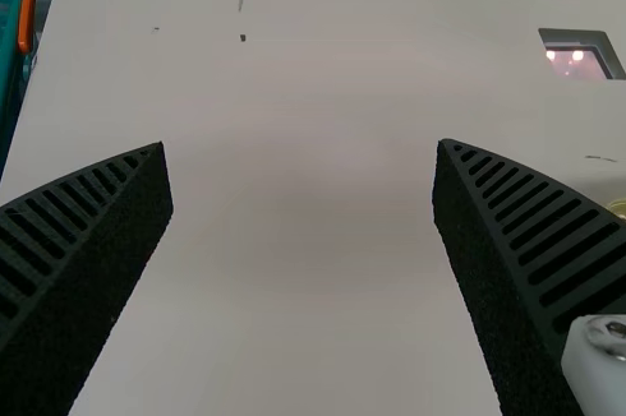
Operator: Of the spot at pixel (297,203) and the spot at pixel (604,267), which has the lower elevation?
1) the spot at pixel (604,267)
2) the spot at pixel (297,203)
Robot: 2
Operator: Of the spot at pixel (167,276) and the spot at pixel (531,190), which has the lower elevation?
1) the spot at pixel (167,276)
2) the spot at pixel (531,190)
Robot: 1
